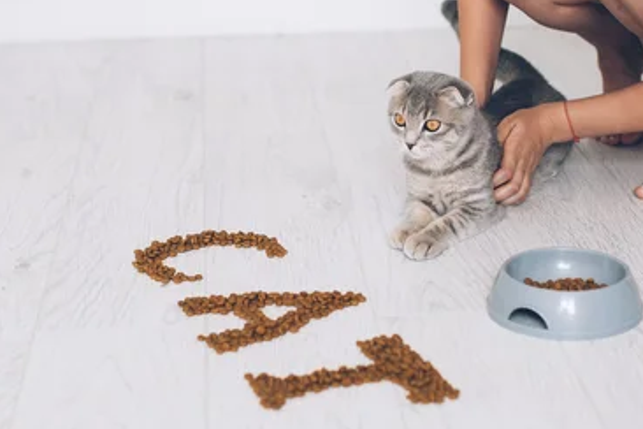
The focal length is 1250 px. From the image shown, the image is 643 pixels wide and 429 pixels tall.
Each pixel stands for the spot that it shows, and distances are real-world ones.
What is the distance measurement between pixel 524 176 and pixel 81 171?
71cm

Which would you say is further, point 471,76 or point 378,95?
point 378,95

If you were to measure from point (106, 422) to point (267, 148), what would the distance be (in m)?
0.87

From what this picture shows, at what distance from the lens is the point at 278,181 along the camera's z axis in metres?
1.96

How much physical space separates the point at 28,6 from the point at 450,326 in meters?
1.64

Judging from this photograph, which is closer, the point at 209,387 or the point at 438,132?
the point at 209,387

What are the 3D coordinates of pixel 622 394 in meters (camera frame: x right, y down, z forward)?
(0.32, 0.19, 1.34)

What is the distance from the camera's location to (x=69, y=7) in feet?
9.20

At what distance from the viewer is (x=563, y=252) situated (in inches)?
61.2

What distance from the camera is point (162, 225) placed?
1799 mm

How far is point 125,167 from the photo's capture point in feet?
6.66

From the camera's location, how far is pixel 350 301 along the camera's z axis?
61.0 inches

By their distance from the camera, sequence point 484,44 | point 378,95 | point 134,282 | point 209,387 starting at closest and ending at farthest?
1. point 209,387
2. point 134,282
3. point 484,44
4. point 378,95

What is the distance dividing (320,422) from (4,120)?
1198mm

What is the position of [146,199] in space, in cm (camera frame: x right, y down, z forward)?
(-26, -2, 190)

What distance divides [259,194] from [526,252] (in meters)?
0.51

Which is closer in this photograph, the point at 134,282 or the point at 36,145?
the point at 134,282

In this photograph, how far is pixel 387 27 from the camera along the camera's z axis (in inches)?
112

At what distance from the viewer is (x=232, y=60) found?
8.68 ft

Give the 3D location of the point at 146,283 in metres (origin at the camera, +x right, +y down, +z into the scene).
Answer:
(-0.22, 0.09, 1.62)

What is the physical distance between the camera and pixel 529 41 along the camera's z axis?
8.92 ft

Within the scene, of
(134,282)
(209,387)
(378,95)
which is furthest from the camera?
(378,95)

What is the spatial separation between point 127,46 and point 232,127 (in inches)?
25.0
